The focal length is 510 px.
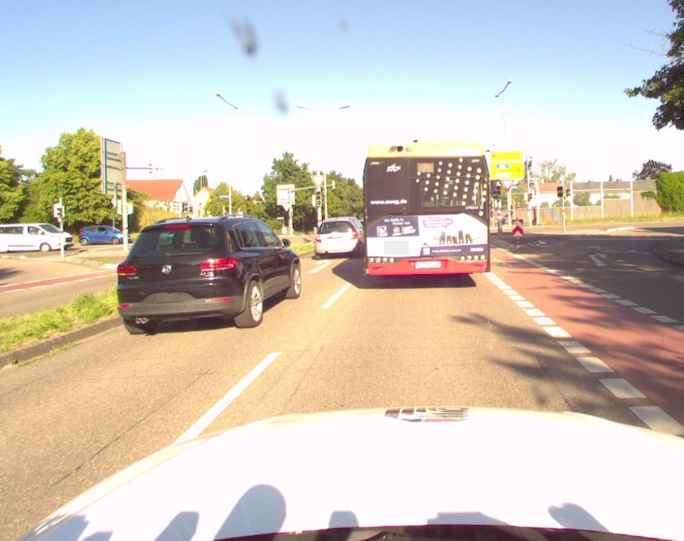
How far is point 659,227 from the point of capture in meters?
32.8

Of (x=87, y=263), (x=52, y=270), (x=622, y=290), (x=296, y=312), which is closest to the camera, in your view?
(x=296, y=312)

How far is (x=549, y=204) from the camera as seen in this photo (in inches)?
2411

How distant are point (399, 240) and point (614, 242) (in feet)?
56.4

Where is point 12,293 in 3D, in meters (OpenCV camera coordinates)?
(-8.71, 0.50, 15.70)

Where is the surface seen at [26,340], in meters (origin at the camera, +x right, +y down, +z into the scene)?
(-3.96, 0.84, 7.49)

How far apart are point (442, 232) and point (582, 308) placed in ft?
10.2

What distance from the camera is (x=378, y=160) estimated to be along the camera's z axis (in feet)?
33.1

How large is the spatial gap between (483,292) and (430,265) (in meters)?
1.18

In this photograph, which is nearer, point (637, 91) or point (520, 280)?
point (520, 280)

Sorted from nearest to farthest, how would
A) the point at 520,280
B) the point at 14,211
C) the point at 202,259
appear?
the point at 202,259 → the point at 520,280 → the point at 14,211

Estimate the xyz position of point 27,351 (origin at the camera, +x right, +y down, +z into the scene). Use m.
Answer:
(-3.76, 0.92, 7.17)

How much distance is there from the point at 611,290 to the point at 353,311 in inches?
208

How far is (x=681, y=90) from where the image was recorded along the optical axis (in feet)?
35.6

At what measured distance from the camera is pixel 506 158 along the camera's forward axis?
28.9 metres

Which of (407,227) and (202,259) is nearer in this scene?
(202,259)

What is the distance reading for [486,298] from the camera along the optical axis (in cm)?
922

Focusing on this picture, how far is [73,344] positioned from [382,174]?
5.69 meters

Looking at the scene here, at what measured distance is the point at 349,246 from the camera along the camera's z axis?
19098 mm

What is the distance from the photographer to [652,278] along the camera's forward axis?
10911 millimetres

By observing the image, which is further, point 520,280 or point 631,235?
point 631,235

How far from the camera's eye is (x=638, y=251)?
17.8 m

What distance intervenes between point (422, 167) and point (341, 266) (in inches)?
280
